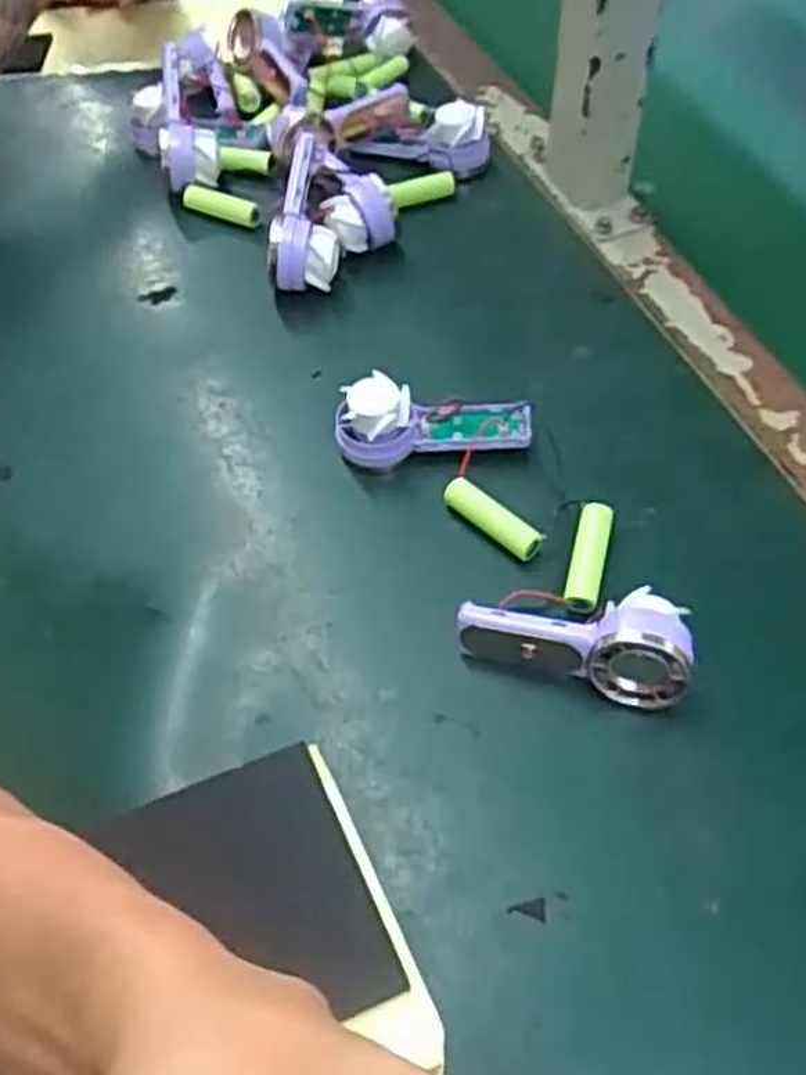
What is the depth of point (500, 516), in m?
0.438
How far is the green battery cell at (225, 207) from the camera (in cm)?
61.2
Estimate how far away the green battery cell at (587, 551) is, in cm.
42.6
